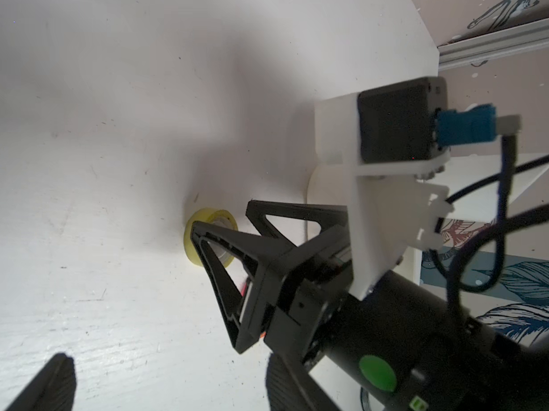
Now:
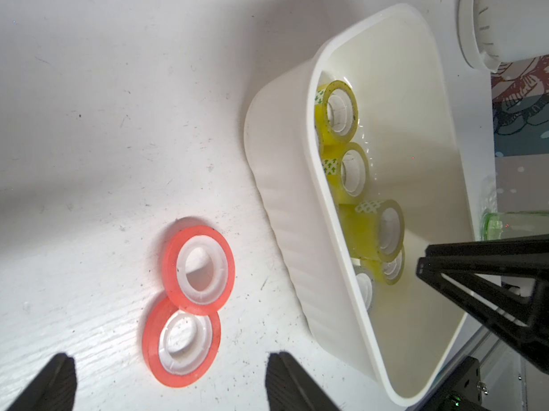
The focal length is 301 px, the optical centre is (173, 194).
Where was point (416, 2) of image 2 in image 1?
hidden
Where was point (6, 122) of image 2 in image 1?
[222, 139]
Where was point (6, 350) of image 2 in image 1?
[187, 266]
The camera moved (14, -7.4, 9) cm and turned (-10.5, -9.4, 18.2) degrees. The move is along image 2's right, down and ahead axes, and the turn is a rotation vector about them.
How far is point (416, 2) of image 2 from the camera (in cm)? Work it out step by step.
In image 1: hidden, so can't triangulate
Estimated depth ≈ 33.7 cm
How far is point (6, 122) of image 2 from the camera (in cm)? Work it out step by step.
In image 1: (222, 139)
Lens distortion: small
Corrected for the turn = (222, 139) rotated by (10.5, 9.4, -18.2) degrees = (247, 54)
Shift in x = 247 - 6 = 241 px
Pixels from centre = 247 - 173 = 74 px
Depth = (focal length * move right - pixels from centre * move ahead) / shift = (301 * 14 - 74 * 9) / 241 = (4214 - 666) / 241 = 3548 / 241 = 14.7 cm
